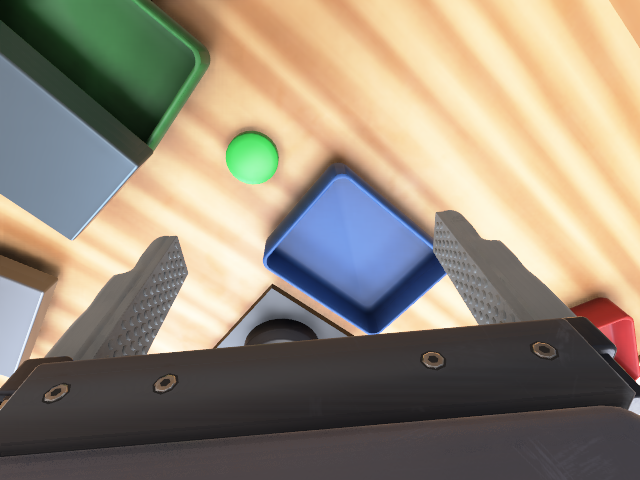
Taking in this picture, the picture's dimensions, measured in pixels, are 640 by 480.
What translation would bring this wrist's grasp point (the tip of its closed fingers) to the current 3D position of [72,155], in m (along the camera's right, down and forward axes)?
(-0.144, -0.052, 0.059)

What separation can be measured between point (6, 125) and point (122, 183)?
0.224 feet

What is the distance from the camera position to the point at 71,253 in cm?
31.9

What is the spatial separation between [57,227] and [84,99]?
101mm

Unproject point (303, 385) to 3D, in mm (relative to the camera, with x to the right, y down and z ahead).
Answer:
(-3, 26, 67)

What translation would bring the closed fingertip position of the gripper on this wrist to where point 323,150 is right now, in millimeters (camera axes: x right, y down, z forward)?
(8, -72, 126)

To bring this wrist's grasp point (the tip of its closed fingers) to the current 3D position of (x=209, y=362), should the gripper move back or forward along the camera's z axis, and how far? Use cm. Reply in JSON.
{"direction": "back", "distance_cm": 9.0}

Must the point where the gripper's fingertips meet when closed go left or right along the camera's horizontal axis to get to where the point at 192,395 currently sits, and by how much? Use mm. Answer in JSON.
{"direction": "left", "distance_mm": 18}

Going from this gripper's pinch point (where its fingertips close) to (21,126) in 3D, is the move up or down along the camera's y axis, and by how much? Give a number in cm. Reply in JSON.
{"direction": "up", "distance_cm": 6.7}

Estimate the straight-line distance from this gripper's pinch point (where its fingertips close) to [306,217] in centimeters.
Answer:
15.0

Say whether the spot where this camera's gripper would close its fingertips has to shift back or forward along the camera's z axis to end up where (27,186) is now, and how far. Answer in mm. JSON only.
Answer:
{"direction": "forward", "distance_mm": 79}

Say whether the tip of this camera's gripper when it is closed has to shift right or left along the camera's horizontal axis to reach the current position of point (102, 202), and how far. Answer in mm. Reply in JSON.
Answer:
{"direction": "left", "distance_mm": 138}

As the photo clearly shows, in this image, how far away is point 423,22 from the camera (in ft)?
0.832

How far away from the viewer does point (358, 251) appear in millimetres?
331

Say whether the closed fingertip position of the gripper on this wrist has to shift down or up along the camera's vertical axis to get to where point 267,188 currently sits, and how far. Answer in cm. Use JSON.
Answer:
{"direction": "up", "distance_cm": 4.3}

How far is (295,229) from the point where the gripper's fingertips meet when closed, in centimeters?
15.4

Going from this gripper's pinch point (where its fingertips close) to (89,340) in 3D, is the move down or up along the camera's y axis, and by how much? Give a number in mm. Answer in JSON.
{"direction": "down", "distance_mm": 26}

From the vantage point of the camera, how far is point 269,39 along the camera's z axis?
0.253 meters

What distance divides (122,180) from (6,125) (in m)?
0.068

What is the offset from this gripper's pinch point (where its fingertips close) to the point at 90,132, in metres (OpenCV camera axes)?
(-0.126, -0.063, 0.047)
